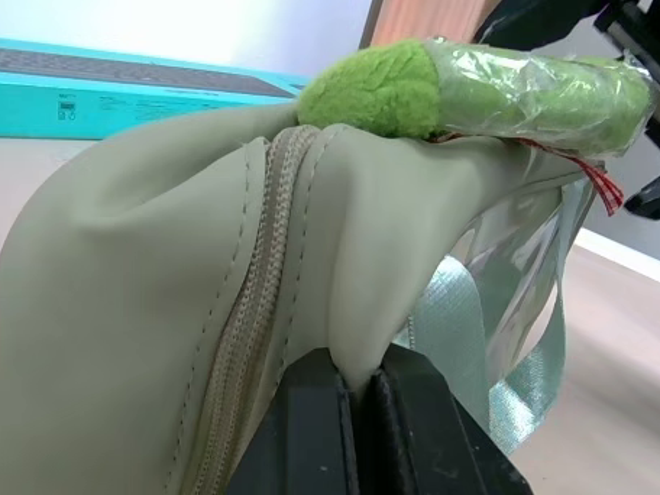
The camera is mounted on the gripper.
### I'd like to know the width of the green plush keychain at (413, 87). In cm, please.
1.5 centimetres

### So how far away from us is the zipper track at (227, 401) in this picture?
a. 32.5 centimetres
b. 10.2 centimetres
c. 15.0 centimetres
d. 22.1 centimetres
b.

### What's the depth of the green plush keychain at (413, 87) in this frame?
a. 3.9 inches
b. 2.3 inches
a.

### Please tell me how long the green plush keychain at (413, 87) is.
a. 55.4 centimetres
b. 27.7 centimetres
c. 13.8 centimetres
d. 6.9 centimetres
d.

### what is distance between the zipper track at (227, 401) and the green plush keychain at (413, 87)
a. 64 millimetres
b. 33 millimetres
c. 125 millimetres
a.

